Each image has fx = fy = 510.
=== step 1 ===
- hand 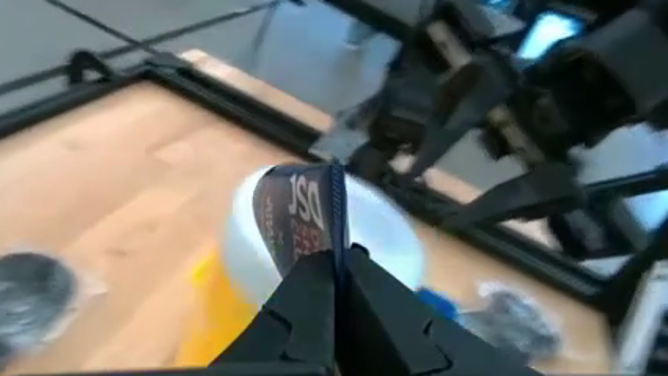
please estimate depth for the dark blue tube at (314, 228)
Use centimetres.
10.9 cm
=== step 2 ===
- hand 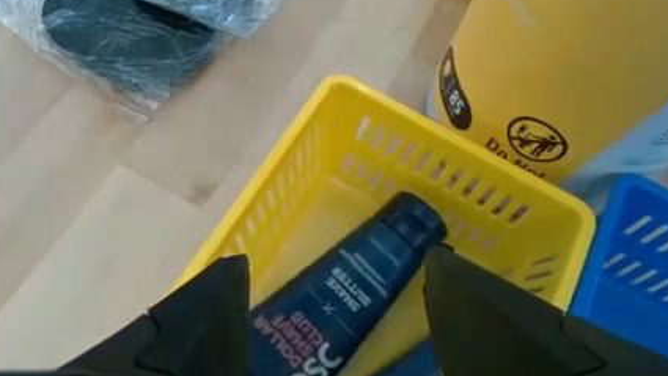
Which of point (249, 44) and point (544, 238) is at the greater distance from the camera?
Point (249, 44)
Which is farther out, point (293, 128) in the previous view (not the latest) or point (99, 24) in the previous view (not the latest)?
Point (99, 24) in the previous view (not the latest)
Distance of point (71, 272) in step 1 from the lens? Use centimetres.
42.4 cm
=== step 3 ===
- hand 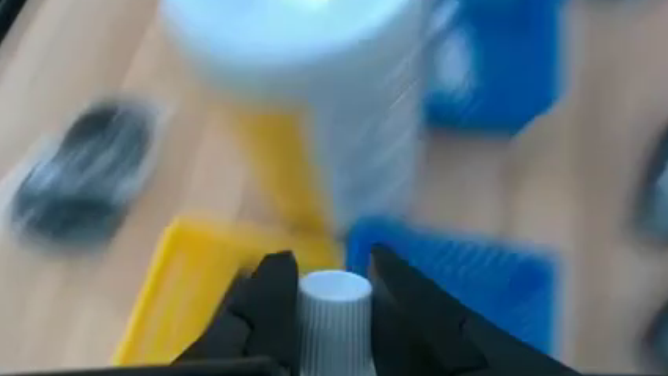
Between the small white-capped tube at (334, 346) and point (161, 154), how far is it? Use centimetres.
35.5 cm
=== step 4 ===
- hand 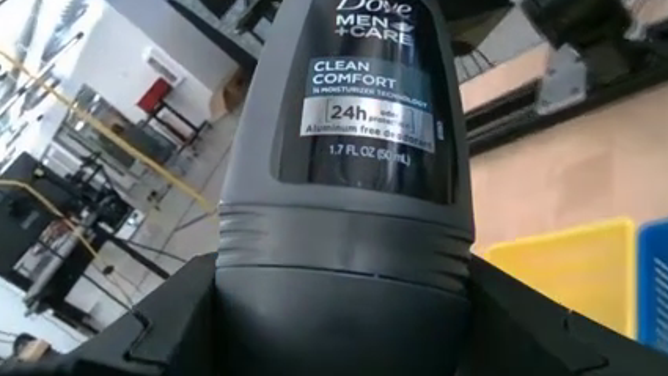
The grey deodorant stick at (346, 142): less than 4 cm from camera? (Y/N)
N
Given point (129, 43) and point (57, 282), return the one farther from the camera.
Point (129, 43)
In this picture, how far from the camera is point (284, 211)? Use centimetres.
8.6 cm
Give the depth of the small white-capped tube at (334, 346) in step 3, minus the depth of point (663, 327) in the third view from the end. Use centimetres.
-14.8 cm
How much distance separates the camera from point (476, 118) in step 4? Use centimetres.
66.3 cm
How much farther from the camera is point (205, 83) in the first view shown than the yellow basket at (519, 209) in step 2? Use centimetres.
57.2 cm
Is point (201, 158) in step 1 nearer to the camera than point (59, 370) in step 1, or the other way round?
Point (59, 370) in step 1
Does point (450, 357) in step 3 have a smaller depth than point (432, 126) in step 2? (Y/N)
Y
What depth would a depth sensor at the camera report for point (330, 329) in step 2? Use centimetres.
19.9 cm
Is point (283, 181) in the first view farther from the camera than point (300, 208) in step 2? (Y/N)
N
